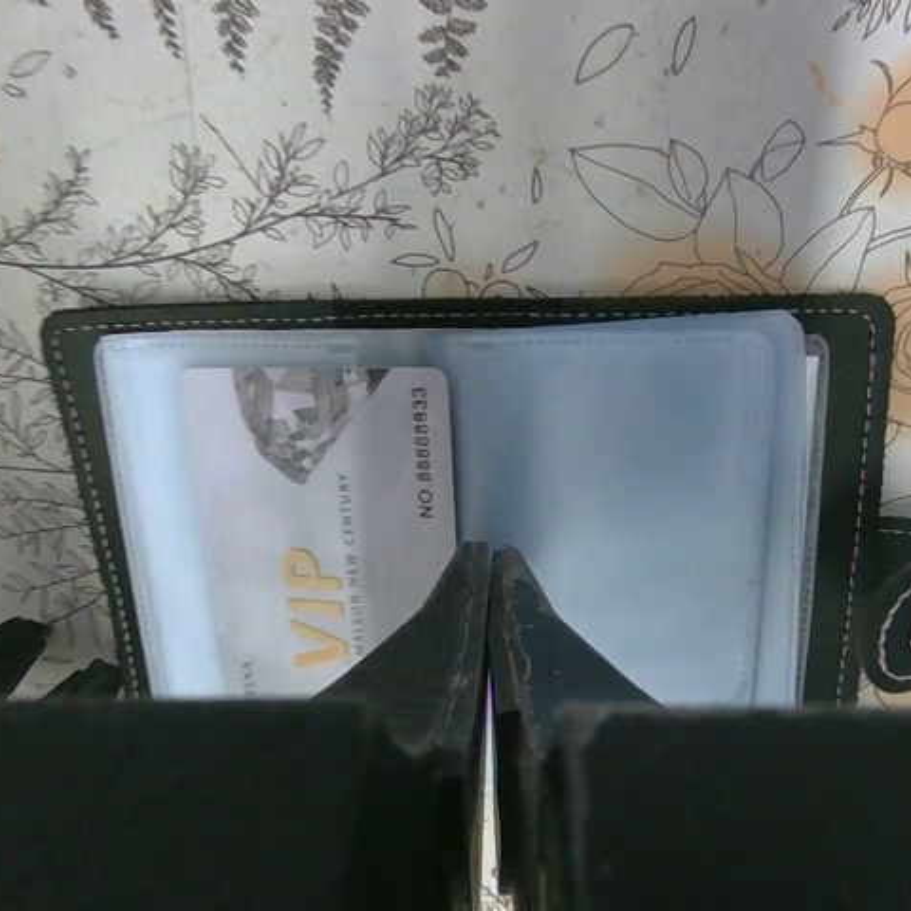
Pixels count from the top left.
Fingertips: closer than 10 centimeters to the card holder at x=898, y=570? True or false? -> True
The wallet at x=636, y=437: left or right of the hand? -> Right
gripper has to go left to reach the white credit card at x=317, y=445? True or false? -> True
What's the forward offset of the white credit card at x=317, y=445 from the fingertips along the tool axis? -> 21 millimeters
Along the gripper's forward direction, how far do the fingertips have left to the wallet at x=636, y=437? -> 16 millimeters
